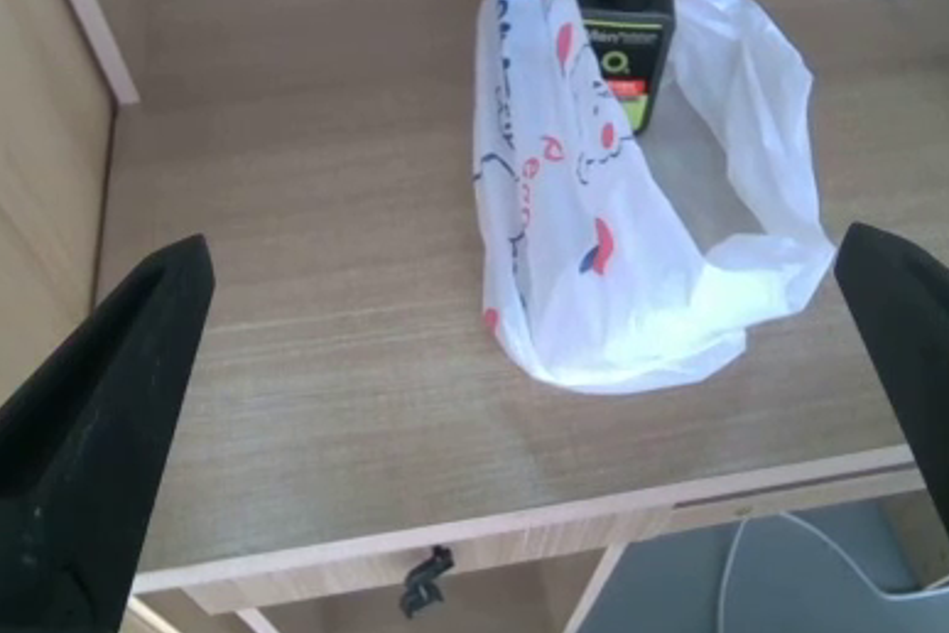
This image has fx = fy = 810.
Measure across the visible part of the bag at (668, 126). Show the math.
Physical size ~ 20.1 cm
Edge pixels: (473, 141), (806, 116)
Apparent size = sqrt((806 - 473)**2 + (141 - 116)**2) = 334 px
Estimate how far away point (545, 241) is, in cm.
38.2
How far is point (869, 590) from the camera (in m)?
1.02
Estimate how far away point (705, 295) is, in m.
0.31
